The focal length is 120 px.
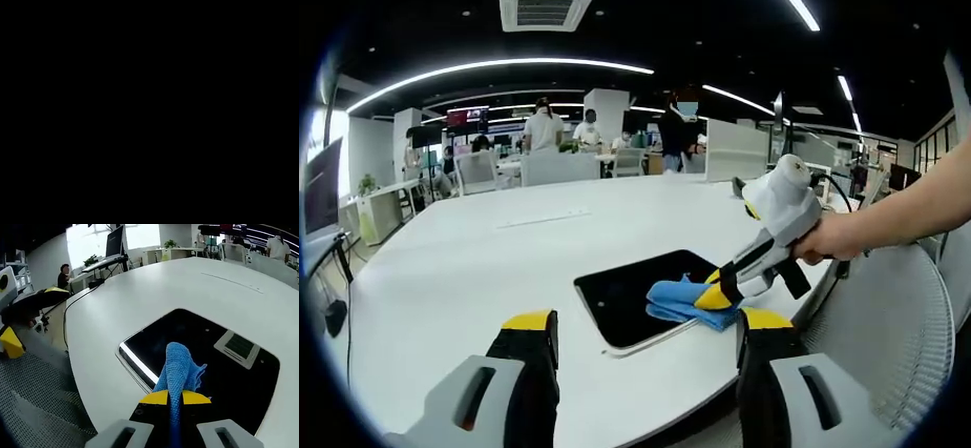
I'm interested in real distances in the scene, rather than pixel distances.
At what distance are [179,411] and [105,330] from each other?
8.42 inches

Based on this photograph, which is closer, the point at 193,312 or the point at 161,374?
the point at 161,374

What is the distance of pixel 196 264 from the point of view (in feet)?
2.108

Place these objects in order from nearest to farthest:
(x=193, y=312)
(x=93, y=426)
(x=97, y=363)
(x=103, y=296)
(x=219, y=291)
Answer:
(x=93, y=426) < (x=97, y=363) < (x=193, y=312) < (x=219, y=291) < (x=103, y=296)

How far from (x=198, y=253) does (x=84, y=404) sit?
452.6 centimetres

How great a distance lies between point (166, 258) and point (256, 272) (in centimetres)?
339.8

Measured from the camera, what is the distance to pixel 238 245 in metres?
1.050

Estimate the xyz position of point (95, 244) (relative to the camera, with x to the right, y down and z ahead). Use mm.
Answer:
(-1988, -3010, 2961)

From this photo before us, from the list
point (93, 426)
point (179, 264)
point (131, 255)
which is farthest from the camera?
point (131, 255)

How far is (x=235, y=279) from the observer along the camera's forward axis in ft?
1.274

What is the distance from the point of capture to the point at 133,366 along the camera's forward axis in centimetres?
16.1

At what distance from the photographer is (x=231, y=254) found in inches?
50.28

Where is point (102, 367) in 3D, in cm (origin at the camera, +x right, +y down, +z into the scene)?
(-7.5, 4.8, 17.5)

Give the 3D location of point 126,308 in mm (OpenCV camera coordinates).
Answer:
(-58, -70, 300)

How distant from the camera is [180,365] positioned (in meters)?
0.114

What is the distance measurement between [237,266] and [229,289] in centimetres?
60.0

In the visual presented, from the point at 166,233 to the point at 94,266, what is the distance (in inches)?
216.77

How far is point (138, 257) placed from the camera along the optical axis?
4.194 meters

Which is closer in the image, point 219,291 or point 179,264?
point 219,291

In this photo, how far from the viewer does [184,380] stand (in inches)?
4.06

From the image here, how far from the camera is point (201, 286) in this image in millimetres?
345

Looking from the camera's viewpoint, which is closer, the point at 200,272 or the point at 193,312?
the point at 193,312

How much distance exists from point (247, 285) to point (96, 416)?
1.940ft
